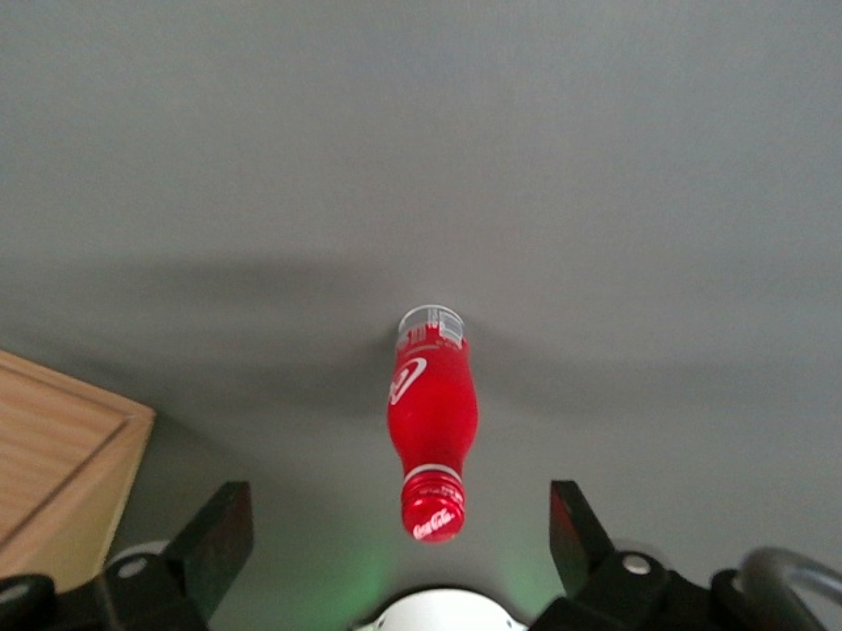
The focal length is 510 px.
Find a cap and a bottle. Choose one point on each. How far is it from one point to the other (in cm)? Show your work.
Cap: pixel (434, 493), depth ≈ 20.2 cm
Bottle: pixel (430, 410), depth ≈ 24.6 cm
Offset across the image ≈ 2.5 cm
Depth offset = 24.6 - 20.2 = 4.4 cm
Total distance = √(offset across the image² + depth offset²) = √(2.5² + 4.4²) = 5.1 cm
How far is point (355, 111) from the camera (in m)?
0.317
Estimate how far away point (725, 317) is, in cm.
37.2
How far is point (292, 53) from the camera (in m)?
0.304
